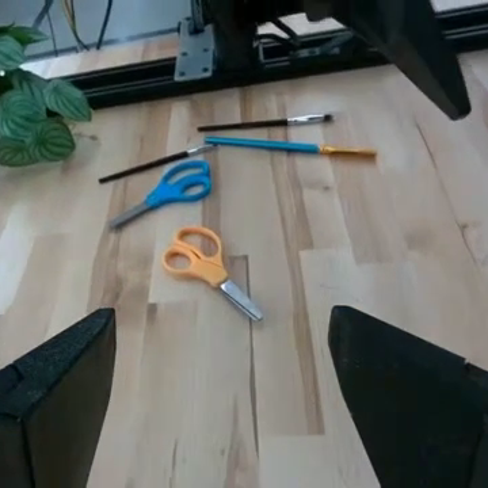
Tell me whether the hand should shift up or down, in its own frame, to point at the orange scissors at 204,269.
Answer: down
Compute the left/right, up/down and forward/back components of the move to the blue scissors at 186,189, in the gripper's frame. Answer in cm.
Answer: left: 0.8 / down: 4.3 / forward: 35.6
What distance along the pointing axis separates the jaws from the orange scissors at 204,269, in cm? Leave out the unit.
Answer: 25.4
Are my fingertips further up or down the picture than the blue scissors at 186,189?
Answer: down
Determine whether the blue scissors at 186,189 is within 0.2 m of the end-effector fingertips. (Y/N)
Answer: N
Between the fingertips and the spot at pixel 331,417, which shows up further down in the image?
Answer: the spot at pixel 331,417
